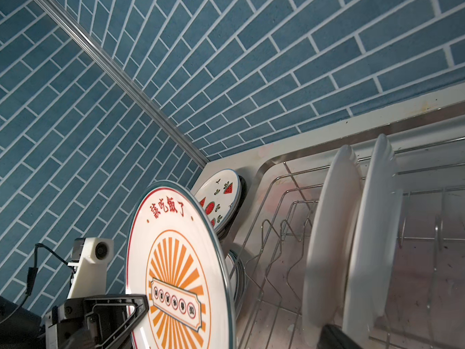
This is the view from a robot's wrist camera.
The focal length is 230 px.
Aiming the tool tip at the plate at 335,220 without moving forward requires 9.9 cm to the right and 0.3 cm up.
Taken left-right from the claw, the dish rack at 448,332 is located 22.7 cm to the right.
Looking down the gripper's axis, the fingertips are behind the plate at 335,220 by 8.5 cm.
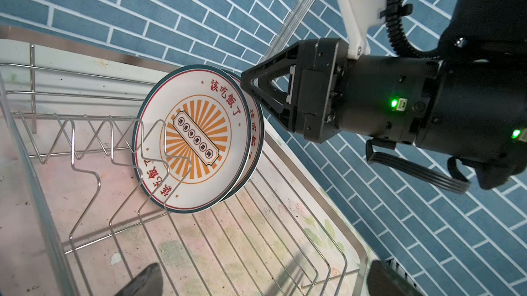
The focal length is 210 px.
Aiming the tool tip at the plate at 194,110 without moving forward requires 9.3 cm to the left and 0.2 cm up.
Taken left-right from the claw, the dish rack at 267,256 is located 0.8 cm to the right.
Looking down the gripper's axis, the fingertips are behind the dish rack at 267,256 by 17.4 cm.
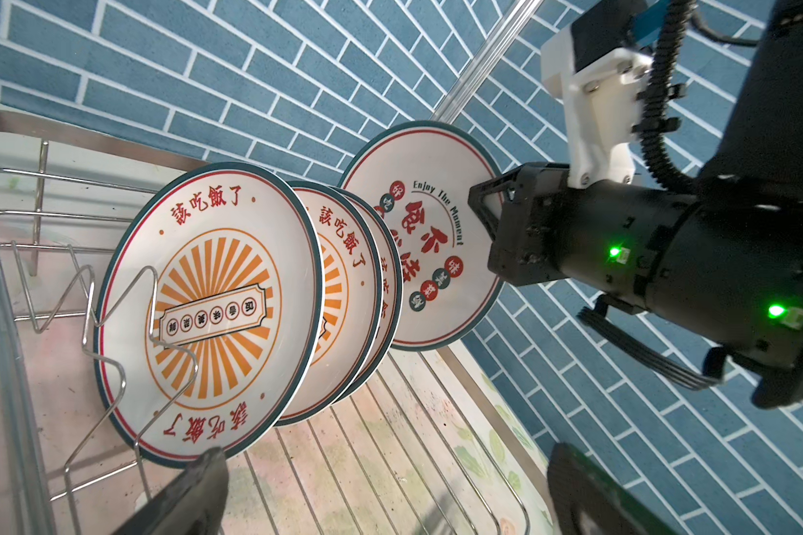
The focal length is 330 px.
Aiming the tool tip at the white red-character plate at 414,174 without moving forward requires 3.1 cm to the right and 2.0 cm up.
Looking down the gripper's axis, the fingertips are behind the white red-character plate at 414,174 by 26.9 cm.
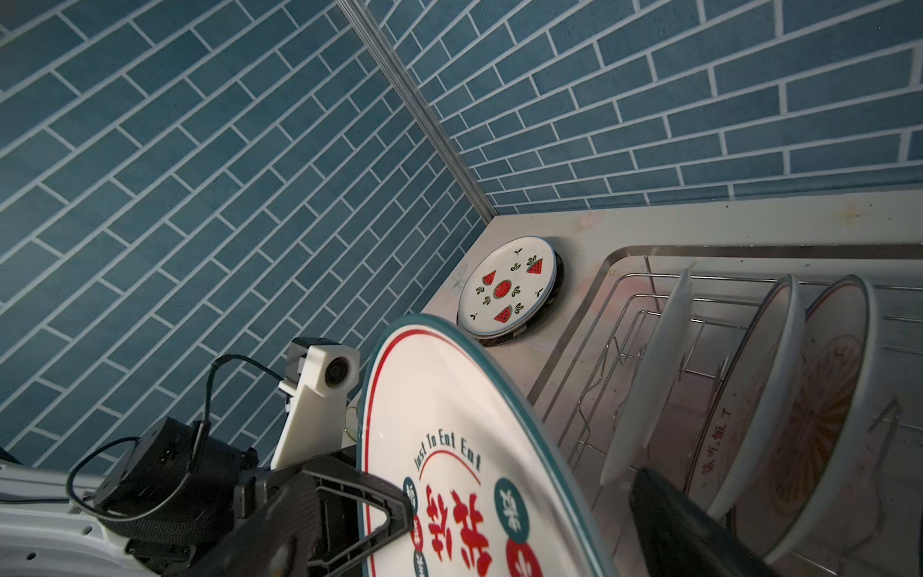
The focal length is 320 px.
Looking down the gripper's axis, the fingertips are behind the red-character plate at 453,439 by 3.9 cm.
